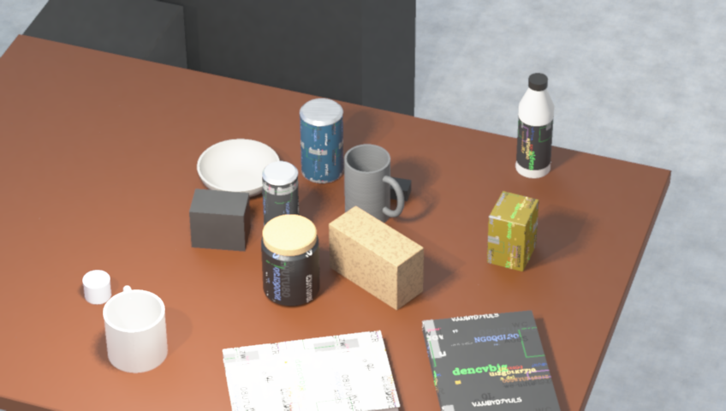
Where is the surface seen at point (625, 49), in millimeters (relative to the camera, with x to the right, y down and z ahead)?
(595, -354, 5127)

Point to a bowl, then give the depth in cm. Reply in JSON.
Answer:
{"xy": [235, 165], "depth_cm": 353.8}

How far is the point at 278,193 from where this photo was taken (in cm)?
332.0

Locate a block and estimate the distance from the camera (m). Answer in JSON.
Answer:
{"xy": [220, 220], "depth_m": 3.358}

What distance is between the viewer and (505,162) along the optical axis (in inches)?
139.84

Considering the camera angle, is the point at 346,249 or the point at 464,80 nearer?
the point at 346,249

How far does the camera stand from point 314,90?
450.3cm

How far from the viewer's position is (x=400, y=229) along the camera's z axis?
3.431 meters

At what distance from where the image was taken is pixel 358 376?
124.54 inches

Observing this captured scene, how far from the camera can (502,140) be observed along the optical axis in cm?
359.3

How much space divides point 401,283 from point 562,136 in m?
1.682

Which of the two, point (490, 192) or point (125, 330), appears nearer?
point (125, 330)

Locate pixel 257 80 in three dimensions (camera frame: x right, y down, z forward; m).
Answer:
(-0.212, -0.252, 4.536)

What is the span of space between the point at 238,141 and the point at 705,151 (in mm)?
1604

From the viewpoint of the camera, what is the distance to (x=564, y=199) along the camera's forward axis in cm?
348.1

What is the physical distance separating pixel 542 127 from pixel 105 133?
702 millimetres

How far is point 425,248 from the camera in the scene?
3396 millimetres

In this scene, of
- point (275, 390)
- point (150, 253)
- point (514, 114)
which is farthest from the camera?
point (514, 114)

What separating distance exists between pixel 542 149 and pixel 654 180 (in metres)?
0.185
